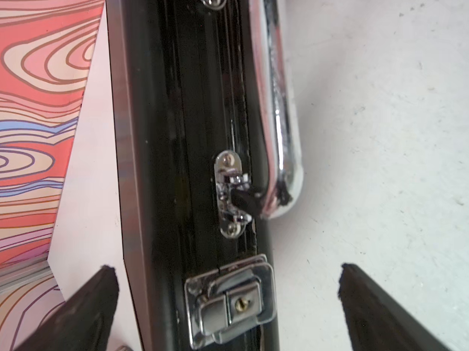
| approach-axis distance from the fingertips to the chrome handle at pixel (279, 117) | 8 millimetres |
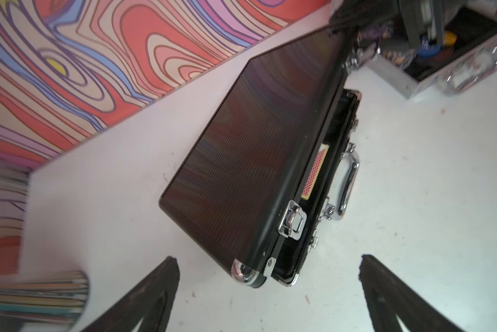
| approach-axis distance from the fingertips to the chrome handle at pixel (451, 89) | 282 millimetres |
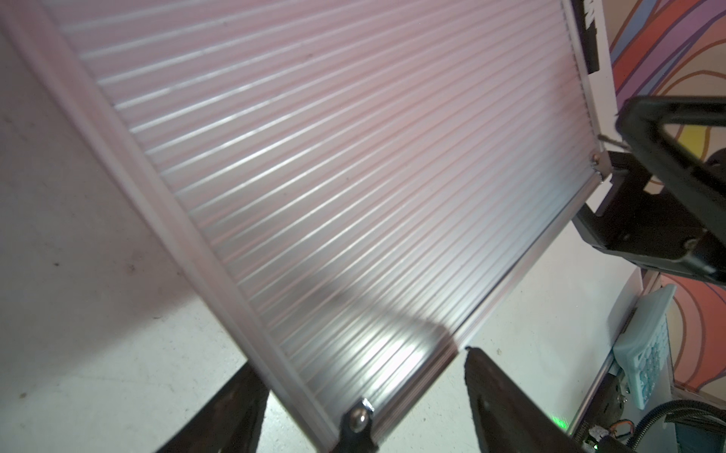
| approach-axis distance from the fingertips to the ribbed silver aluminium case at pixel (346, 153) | 17 millimetres |
